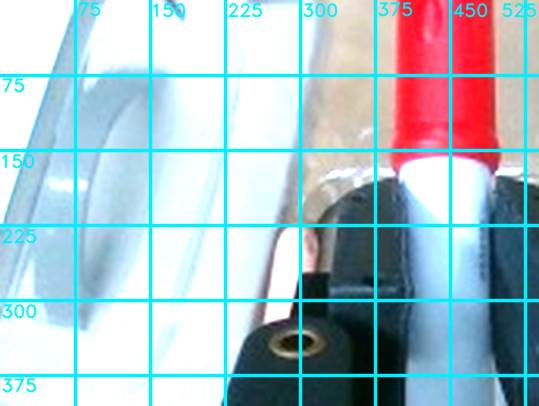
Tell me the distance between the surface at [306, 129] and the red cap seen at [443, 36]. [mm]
204mm
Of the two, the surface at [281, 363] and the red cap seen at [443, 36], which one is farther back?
The red cap seen at [443, 36]
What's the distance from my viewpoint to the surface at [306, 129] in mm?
304mm
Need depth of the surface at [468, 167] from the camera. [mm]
95mm
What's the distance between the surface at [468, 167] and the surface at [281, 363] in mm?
43mm
